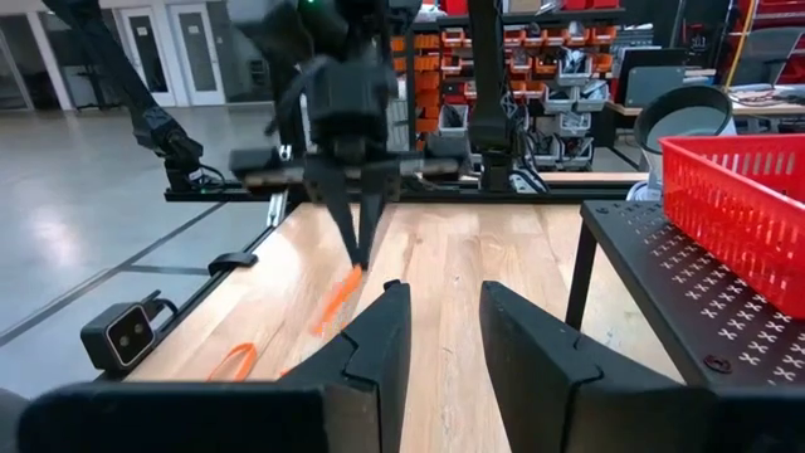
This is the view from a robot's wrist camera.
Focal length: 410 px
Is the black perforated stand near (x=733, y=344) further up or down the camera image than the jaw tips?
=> down
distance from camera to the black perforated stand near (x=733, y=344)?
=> 17.9 centimetres
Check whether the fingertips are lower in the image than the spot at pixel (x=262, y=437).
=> no
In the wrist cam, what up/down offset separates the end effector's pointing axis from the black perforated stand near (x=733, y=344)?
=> 5.5 centimetres down
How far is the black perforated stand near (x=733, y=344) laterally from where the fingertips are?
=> 13.5 centimetres to the right
